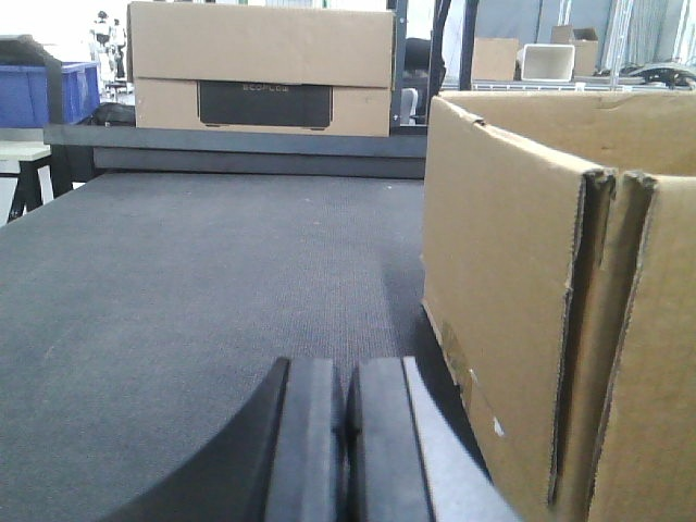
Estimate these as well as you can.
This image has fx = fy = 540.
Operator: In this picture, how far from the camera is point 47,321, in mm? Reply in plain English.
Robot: The estimated depth of point 47,321 from the camera is 482 millimetres.
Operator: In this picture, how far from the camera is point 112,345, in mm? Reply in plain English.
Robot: The estimated depth of point 112,345 from the camera is 445 millimetres.
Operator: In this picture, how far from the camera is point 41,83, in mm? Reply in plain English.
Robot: The estimated depth of point 41,83 from the camera is 1481 millimetres.
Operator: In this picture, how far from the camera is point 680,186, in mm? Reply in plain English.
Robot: The estimated depth of point 680,186 from the camera is 170 millimetres.
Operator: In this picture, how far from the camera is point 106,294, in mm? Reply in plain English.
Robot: The estimated depth of point 106,294 from the camera is 536 millimetres.
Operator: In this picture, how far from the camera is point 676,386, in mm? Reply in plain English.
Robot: The estimated depth of point 676,386 from the camera is 196 millimetres.
